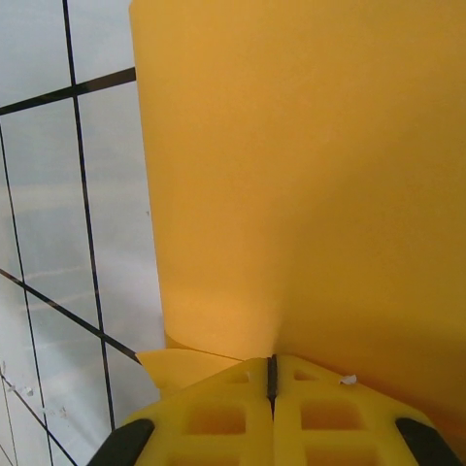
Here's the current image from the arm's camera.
1. Let me know the depth of the sheet at pixel [343, 176]. No need to be exact.
7 cm.
2. Based on the hand-eye camera, up or down to aim at the sheet at pixel [343, 176]?
Shift up, then it points at the sheet at pixel [343, 176].
3. In this wrist-cam shot, is the sheet at pixel [343, 176] on the left or the right side of the fingers?
Hmm, right.
